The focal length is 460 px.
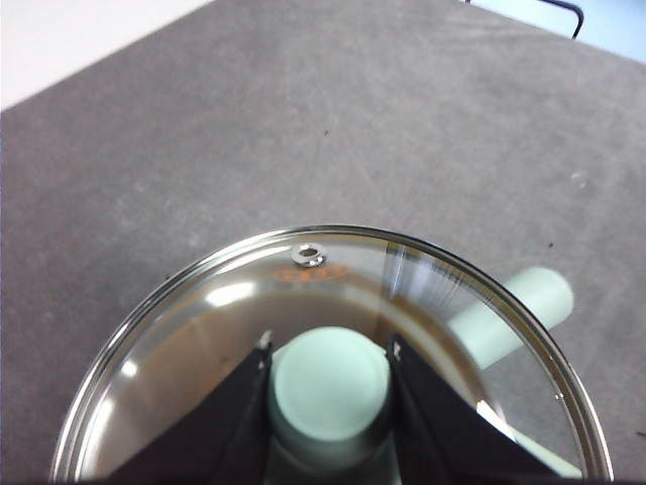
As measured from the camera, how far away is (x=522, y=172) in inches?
18.10

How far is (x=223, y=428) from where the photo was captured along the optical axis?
80mm

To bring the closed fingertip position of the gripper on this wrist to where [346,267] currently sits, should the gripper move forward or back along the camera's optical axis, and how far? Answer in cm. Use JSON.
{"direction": "forward", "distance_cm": 4.9}

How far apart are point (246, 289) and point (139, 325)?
0.122ft

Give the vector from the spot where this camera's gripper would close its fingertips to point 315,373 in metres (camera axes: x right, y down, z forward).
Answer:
(-0.004, 0.000, -0.020)

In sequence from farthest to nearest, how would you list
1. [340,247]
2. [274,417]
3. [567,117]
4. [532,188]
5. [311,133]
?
[567,117], [311,133], [532,188], [340,247], [274,417]

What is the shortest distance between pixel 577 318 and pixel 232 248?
0.303 m

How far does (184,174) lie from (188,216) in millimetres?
54

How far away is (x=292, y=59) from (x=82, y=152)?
26.5cm

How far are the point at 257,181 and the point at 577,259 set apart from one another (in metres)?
0.293

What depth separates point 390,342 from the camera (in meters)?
0.116

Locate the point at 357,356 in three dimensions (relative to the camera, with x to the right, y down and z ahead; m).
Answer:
(0.006, 0.026, 0.106)

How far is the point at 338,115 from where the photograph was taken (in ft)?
1.645

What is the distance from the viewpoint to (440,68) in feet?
1.866

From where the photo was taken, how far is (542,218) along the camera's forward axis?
423 millimetres

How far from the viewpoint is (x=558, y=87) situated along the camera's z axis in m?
0.554

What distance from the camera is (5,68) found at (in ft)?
1.511

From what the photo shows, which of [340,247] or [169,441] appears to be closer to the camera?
[169,441]

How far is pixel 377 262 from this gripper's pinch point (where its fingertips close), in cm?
5.8

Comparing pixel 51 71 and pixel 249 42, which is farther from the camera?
pixel 249 42

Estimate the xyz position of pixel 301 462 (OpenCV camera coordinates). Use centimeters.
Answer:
(-0.6, 4.8, 10.0)

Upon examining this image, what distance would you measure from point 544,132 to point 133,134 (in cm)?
43.2

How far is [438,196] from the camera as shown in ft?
1.426

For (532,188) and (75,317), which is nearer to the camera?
(75,317)

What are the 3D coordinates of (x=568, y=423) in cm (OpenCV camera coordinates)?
(7.2, 5.5, 14.0)

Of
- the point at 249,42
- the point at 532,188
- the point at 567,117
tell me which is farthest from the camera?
the point at 249,42

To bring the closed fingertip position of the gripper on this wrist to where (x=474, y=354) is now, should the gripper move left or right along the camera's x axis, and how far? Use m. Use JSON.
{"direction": "right", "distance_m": 0.049}
